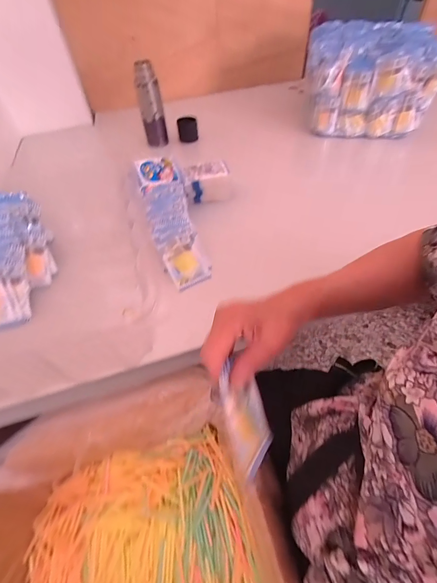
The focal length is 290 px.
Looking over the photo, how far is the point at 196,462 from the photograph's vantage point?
14.85 inches

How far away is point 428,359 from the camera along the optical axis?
216 millimetres

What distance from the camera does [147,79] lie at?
763 millimetres

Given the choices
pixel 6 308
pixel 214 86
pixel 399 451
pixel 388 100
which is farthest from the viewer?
pixel 214 86

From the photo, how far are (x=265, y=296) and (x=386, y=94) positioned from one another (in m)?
0.730

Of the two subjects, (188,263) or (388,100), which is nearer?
(188,263)

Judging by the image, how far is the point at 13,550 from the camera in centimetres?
31.4

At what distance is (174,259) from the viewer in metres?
0.511

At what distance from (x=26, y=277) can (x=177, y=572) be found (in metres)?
0.469

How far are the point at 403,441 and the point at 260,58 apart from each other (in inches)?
59.27

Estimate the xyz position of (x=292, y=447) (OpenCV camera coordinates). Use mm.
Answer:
(101, 213, 393)

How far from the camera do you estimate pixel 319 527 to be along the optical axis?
26.3 cm

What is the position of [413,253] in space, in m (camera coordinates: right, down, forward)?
(0.218, -0.043, 0.320)

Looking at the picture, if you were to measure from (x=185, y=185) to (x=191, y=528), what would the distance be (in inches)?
22.83

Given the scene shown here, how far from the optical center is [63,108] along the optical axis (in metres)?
1.115

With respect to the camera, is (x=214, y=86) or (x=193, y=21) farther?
(x=214, y=86)

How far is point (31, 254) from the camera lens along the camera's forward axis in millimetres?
512

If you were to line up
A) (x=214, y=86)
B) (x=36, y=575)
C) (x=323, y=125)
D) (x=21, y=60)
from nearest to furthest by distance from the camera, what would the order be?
(x=36, y=575) → (x=323, y=125) → (x=21, y=60) → (x=214, y=86)

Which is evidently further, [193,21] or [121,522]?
[193,21]

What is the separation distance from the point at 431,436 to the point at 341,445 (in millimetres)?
125

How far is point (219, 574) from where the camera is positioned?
0.316 meters

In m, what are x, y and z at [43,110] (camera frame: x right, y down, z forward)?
(-0.673, -0.698, 1.103)

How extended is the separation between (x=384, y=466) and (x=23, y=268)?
1.833ft
